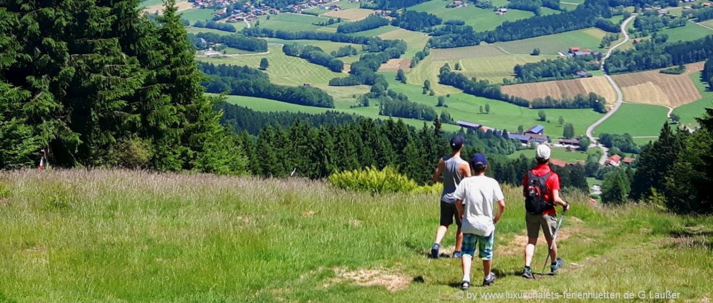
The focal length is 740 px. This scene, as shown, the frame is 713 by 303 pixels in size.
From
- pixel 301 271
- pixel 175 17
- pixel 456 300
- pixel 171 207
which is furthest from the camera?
pixel 175 17

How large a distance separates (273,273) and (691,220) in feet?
34.8

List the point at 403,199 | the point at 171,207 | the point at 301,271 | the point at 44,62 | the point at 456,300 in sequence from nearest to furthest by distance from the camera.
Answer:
1. the point at 456,300
2. the point at 301,271
3. the point at 171,207
4. the point at 403,199
5. the point at 44,62

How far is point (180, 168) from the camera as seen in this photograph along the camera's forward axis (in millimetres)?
31953

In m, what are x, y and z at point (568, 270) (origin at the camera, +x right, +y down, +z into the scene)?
(3.12, 1.75, 10.95)

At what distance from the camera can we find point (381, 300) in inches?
356

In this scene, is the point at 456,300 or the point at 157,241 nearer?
the point at 456,300

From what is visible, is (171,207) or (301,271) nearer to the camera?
(301,271)

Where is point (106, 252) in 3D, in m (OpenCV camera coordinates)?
(-3.43, 1.39, 10.20)

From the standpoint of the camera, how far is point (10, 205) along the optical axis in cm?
1248

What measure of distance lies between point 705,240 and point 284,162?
214ft

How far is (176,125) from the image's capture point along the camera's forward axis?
32.6 metres

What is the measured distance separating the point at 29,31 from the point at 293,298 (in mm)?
19133

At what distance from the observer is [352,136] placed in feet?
257

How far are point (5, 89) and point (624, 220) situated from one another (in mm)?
17724

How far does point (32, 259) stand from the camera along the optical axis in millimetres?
9516

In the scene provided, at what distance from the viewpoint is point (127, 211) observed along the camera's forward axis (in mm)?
12789

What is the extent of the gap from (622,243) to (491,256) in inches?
194

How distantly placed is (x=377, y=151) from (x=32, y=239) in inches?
2692

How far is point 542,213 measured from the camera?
399 inches

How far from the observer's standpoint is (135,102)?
97.6 feet

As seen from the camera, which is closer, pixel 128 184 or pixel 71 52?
pixel 128 184

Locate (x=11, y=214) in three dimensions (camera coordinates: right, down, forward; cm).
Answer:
(-549, 101, 1180)
